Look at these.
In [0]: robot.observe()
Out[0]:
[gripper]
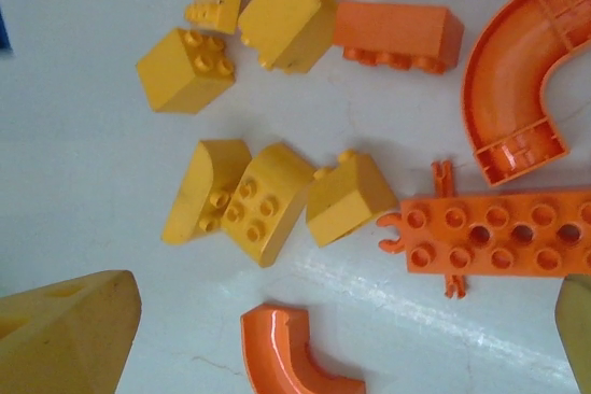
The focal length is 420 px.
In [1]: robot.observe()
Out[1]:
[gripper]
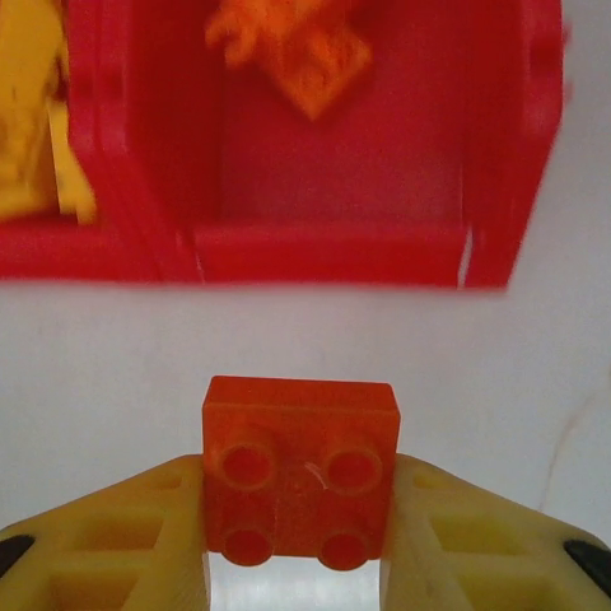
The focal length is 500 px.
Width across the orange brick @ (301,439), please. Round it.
3 centimetres
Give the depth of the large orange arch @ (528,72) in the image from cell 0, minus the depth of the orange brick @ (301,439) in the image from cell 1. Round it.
8 centimetres
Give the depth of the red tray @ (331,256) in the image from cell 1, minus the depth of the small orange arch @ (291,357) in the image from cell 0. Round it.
-5 centimetres
